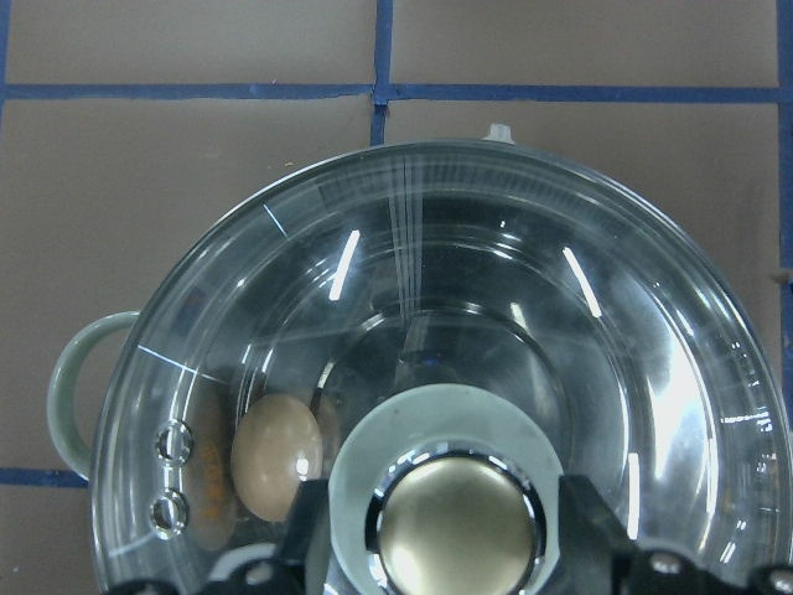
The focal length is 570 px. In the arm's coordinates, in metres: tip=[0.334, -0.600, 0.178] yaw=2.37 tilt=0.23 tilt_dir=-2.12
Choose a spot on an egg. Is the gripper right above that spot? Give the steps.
Egg: pixel (276, 449)
Going straight down, the gripper lands at: (442, 509)
Offset right in the picture ≈ -0.065 m
Offset up in the picture ≈ 0.008 m
Picture right, in the arm's axes = (cos(yaw), sin(yaw)) = (cos(2.37), sin(2.37)) = (-0.717, 0.697)
Picture up, in the arm's axes = (-sin(yaw), cos(yaw)) = (-0.697, -0.717)
Move = offset right × picture right + offset up × picture up = -0.065 × (-0.717, 0.697) + 0.008 × (-0.697, -0.717) = (0.041, -0.051) m
Goal = tip + move = (0.334, -0.600) + (0.041, -0.051) = (0.375, -0.651) m
Length of the move = √(0.041² + (-0.051)²) = 0.065 m
Lined up (within 0.02 m)? 0.065 ≥ 0.02, so no
